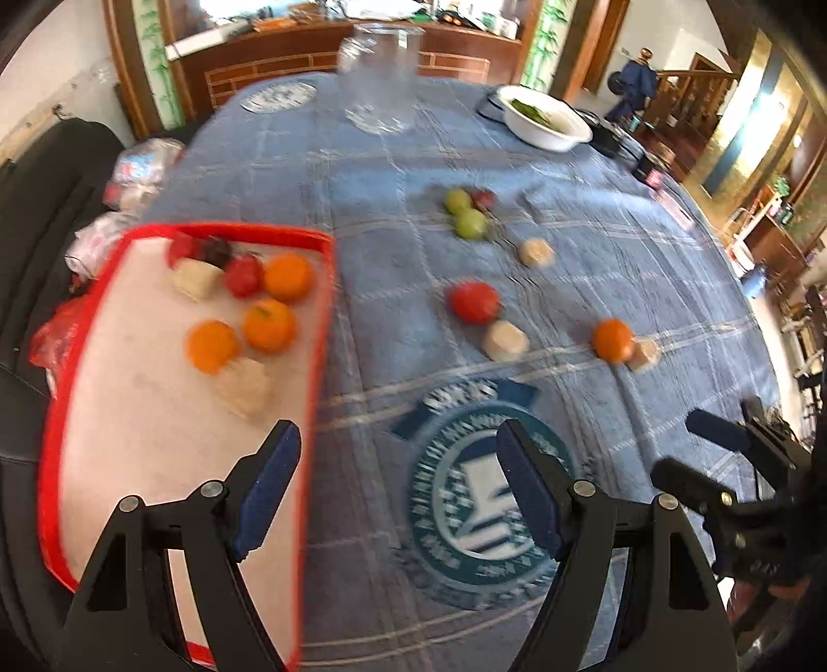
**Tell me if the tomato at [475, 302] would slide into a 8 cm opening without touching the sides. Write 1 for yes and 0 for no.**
1

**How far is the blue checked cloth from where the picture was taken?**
The distance between the lens and the blue checked cloth is 30.3 cm.

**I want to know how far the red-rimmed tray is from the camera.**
Seen from the camera, the red-rimmed tray lies at a depth of 16.2 cm.

